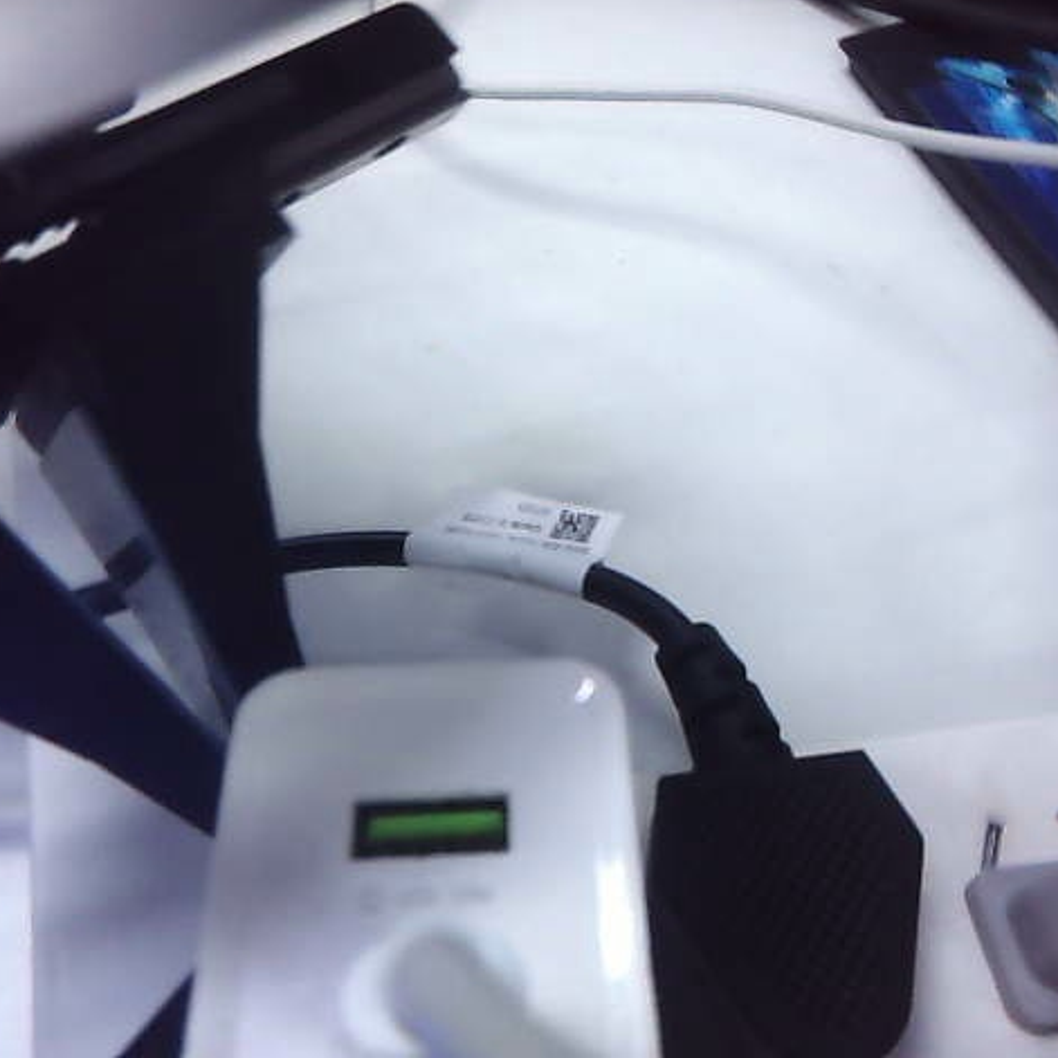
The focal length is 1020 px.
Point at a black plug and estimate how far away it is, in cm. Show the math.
Location: (787, 861)
Edge pixels: (652, 839), (921, 853)
Apparent span = sqrt((921 - 652)**2 + (853 - 839)**2) = 269 px
Physical span ~ 3.5 cm
Depth = focal length * physical span / apparent span = 1020 * 3.5 / 269 = 13.3 cm
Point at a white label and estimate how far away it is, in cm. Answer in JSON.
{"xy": [502, 531], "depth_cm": 18.5}
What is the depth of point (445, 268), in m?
0.26
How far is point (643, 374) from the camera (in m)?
0.24
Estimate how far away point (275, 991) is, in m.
0.09
